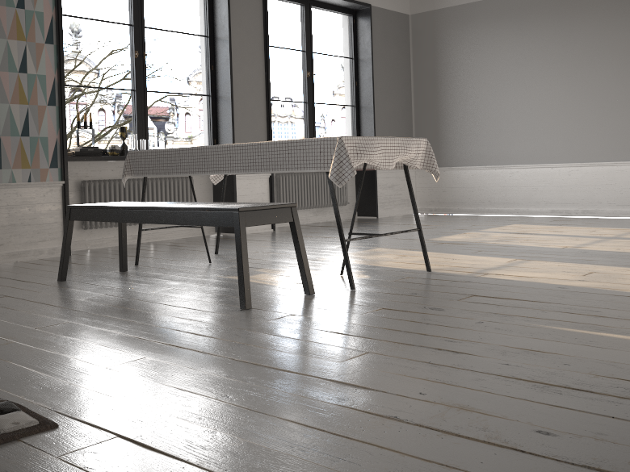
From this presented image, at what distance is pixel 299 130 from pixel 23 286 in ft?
161

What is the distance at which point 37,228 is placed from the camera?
557cm

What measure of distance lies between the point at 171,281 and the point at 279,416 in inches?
96.0

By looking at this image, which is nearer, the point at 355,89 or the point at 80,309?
the point at 80,309

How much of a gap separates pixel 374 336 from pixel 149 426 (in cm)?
106

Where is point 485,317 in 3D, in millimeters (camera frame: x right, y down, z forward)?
(689, 327, 2914)

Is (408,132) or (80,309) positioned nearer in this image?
(80,309)

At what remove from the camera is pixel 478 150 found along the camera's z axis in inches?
344

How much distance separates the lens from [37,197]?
555 centimetres

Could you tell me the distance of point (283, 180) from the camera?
7.83 m

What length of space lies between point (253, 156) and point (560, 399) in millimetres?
2487

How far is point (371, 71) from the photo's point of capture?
28.2 ft

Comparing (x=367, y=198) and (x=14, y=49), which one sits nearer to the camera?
(x=14, y=49)

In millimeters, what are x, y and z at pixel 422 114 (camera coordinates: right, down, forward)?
(1400, -1594, 9236)

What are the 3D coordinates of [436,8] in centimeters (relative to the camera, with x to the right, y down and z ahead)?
(156, -291, 893)

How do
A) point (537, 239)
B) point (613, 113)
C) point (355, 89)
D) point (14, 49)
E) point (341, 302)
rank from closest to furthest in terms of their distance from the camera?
1. point (341, 302)
2. point (14, 49)
3. point (537, 239)
4. point (613, 113)
5. point (355, 89)

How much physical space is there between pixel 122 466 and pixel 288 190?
644 centimetres

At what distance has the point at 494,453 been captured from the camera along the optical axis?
1573 millimetres

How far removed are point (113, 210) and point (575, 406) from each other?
111 inches

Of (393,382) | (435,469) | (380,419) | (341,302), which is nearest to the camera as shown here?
(435,469)

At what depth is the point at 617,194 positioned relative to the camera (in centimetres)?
768

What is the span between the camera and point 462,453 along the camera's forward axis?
158 centimetres

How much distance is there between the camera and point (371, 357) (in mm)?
2368
